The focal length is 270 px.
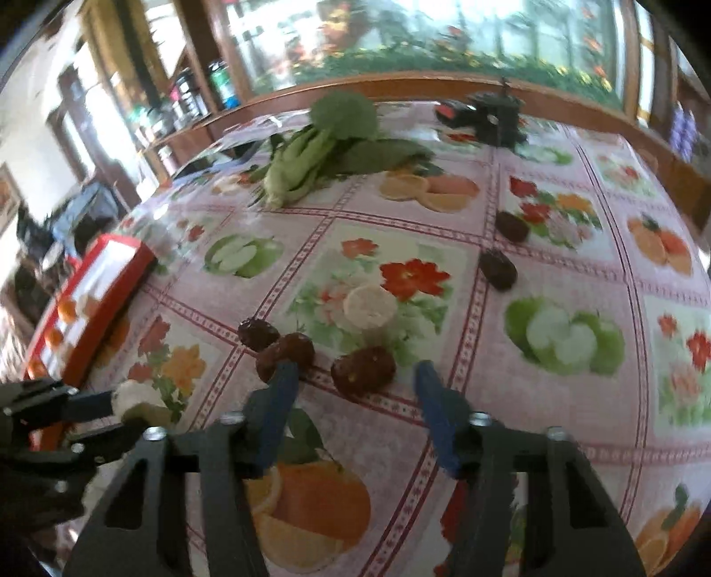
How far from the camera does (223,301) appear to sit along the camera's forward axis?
0.592 ft

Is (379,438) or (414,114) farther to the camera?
(414,114)

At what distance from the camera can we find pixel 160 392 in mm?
144

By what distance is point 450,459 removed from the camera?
6.7 cm

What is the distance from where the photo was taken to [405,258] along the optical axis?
0.172 metres

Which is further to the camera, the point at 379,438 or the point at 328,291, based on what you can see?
the point at 328,291

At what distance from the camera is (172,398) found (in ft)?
0.460

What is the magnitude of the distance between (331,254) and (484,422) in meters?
0.144

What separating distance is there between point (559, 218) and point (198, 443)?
26.2 cm

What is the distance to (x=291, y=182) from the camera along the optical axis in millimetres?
223

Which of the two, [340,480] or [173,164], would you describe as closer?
[340,480]

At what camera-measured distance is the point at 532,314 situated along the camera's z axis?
13.0cm

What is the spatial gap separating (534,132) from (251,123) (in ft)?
1.883

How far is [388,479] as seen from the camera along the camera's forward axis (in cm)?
9.9

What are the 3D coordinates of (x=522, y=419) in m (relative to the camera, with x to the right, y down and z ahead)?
(0.079, 0.057, 0.100)

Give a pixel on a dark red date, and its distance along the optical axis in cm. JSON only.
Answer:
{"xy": [363, 369], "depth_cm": 11.7}

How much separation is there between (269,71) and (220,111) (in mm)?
382

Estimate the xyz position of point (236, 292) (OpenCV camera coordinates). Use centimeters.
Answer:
(-8.3, -0.3, 18.3)
